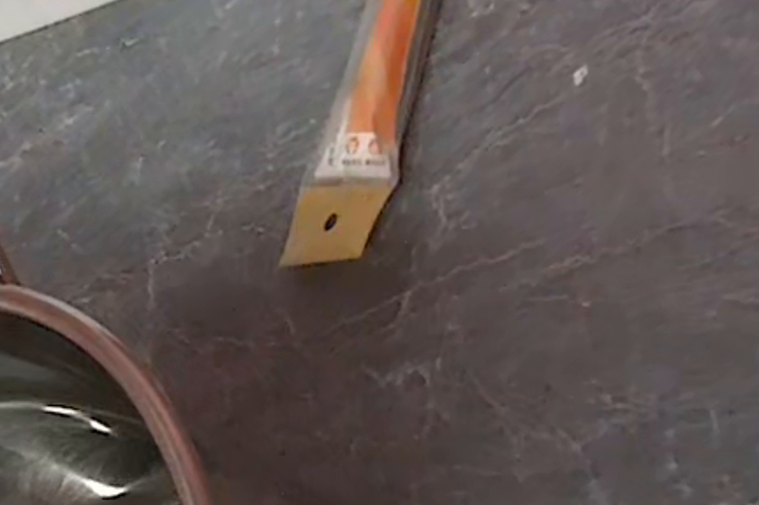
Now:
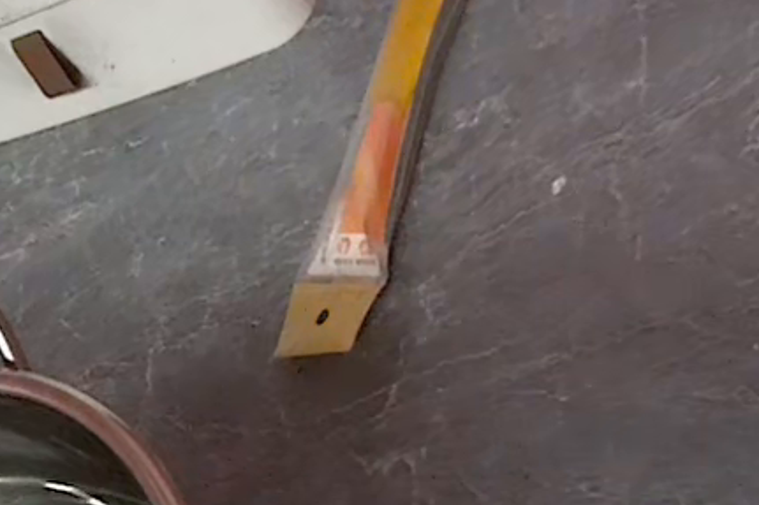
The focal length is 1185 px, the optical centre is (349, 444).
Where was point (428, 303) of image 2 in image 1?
[442, 205]
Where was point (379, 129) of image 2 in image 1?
[388, 19]
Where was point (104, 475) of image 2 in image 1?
[102, 396]
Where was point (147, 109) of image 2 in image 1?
[143, 5]
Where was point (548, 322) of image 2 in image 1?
[570, 223]
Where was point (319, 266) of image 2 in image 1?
[326, 168]
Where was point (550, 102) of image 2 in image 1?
out of view
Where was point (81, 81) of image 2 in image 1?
out of view
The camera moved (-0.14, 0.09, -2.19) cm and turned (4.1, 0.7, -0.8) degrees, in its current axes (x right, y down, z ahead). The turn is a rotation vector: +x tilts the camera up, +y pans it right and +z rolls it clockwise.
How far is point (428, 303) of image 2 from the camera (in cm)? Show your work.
Match in image 1: (442, 205)
Lens distortion: small, but non-square pixels can throw off triangulation
Depth ~ 50.3 cm
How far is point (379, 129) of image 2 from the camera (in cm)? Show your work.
Match in image 1: (388, 19)
Lens distortion: small, but non-square pixels can throw off triangulation
Depth ~ 53.0 cm
